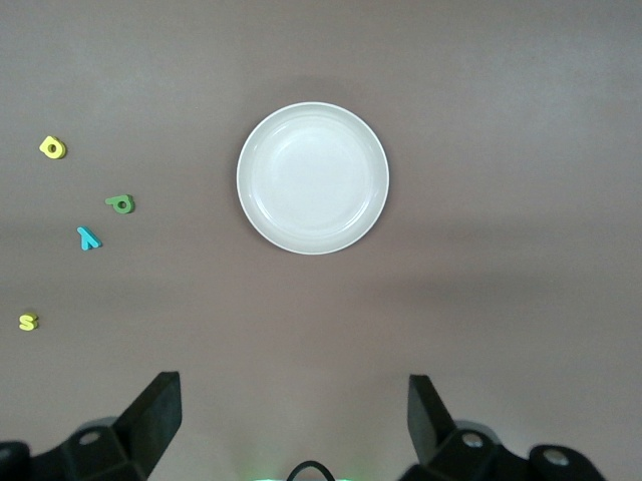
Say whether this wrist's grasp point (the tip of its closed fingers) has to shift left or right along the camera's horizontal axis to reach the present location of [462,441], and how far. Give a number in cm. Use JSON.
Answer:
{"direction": "right", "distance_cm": 4.8}

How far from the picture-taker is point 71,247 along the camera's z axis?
0.542 m

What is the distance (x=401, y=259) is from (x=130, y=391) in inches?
18.37

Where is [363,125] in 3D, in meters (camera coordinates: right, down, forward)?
(0.051, -0.147, 0.490)

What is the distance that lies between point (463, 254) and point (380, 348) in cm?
18.9

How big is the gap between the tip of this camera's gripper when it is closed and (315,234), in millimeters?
384

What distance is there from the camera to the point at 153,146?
0.511 meters

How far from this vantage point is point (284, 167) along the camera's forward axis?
1.704ft

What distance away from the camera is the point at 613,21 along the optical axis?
19.33 inches

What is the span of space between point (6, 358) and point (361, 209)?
0.577 meters

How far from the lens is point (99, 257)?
0.547 metres

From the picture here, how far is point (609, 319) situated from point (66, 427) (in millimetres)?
873

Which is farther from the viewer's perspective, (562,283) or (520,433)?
(520,433)

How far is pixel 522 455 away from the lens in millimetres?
658

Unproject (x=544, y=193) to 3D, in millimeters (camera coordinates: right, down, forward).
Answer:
(311, -68, 543)

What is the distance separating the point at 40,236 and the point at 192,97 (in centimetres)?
29.1

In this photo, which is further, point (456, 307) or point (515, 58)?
point (456, 307)

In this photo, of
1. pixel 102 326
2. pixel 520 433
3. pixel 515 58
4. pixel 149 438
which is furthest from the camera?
pixel 520 433

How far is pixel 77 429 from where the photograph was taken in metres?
0.618

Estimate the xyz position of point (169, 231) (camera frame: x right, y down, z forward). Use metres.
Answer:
(-0.216, -0.014, 0.541)

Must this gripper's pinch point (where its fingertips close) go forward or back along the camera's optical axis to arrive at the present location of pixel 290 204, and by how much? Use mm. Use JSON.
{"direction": "forward", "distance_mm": 369}

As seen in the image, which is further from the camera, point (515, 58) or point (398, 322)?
point (398, 322)

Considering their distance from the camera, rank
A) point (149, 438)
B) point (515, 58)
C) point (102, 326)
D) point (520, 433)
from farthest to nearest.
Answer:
1. point (520, 433)
2. point (102, 326)
3. point (515, 58)
4. point (149, 438)

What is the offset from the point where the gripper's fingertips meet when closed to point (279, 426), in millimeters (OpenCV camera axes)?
(-61, 240, 463)

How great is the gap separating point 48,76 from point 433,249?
556 millimetres

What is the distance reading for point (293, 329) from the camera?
0.584m

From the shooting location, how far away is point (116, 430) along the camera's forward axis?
0.112 metres
